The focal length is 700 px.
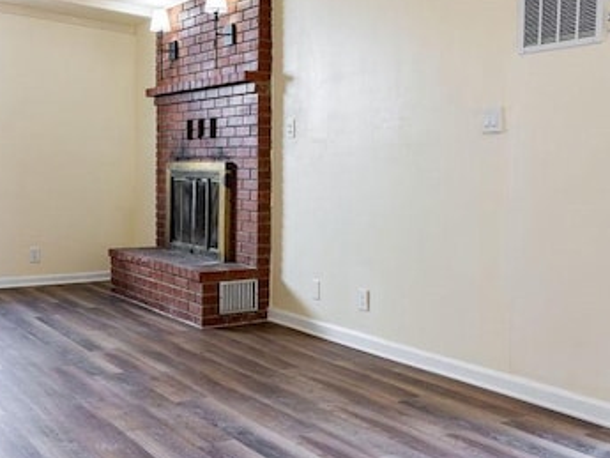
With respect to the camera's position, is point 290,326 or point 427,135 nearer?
point 427,135

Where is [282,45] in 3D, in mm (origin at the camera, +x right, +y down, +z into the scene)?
(-170, -1350, 5037)

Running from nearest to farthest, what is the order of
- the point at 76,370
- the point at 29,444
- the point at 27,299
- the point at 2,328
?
1. the point at 29,444
2. the point at 76,370
3. the point at 2,328
4. the point at 27,299

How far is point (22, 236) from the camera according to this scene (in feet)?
20.6

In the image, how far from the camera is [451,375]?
395 centimetres

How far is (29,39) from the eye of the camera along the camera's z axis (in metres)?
6.14

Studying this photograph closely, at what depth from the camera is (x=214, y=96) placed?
556 centimetres

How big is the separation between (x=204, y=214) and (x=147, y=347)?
163cm

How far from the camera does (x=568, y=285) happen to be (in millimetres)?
3412

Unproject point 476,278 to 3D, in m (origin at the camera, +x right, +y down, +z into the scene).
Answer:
(0.89, 0.25, 3.81)

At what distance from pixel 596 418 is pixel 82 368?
257cm

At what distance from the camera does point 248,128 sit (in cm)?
521

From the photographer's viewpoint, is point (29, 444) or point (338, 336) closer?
point (29, 444)

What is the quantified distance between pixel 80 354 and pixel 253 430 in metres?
1.54

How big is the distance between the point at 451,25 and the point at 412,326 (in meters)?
1.71

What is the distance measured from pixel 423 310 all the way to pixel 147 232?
348 centimetres

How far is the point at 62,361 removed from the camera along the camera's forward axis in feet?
12.9

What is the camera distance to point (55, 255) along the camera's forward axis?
6.49 m

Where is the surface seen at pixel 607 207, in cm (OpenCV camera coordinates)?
(132, -10, 324)

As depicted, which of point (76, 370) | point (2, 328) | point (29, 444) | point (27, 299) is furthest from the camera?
point (27, 299)

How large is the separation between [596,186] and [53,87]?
16.1ft

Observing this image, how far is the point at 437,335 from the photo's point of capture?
4.03 m
